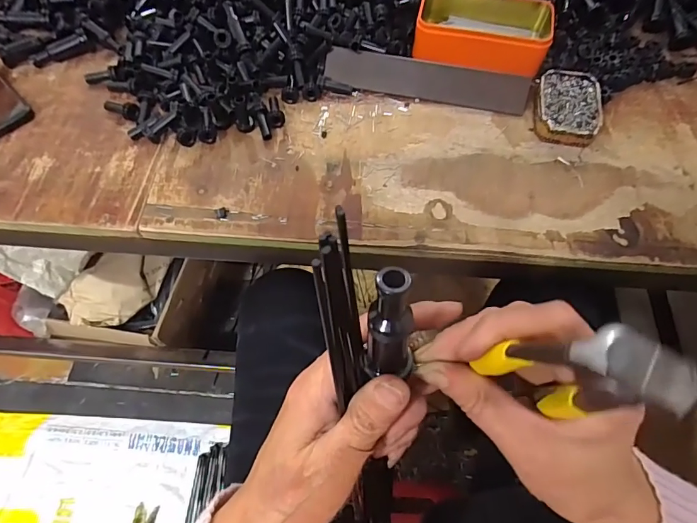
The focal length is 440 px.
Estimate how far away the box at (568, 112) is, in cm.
45.8
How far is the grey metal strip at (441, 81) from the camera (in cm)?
47.8
